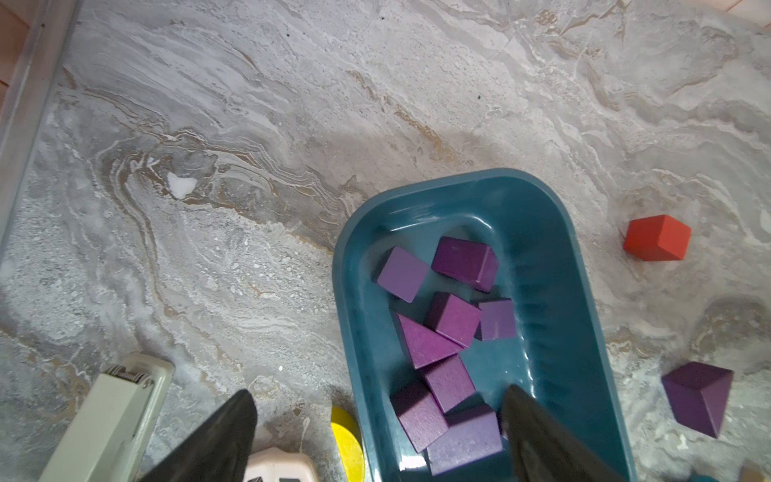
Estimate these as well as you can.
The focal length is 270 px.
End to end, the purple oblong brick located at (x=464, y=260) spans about 5 cm.
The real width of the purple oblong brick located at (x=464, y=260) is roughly 3 cm.
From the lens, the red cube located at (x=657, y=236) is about 23 cm away.
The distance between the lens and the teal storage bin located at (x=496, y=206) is 22 cm.
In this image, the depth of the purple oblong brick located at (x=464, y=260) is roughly 22 cm.
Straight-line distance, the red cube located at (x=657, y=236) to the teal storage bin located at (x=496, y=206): 15 cm.
